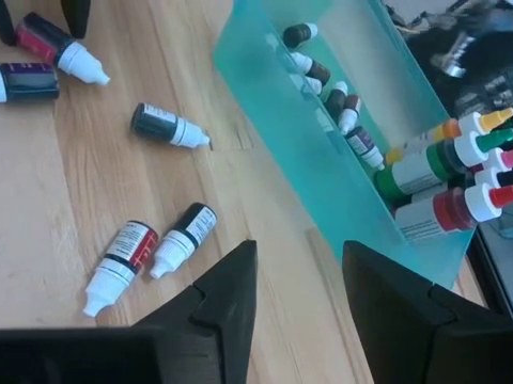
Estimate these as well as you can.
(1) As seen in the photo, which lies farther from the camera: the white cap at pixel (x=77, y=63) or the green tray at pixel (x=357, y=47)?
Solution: green tray
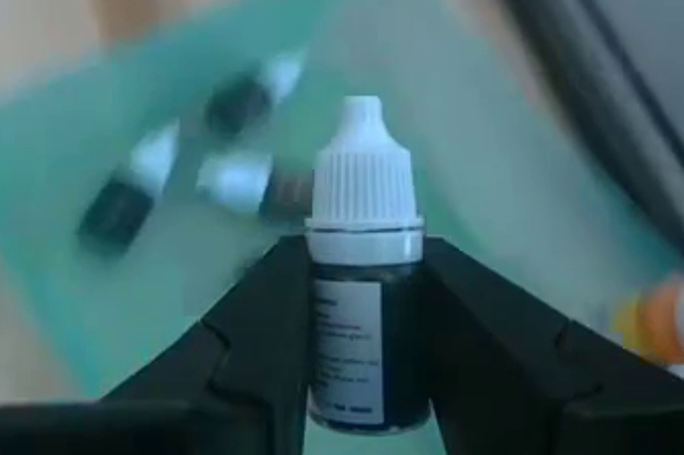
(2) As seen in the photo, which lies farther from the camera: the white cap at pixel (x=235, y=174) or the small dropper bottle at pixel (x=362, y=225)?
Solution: white cap
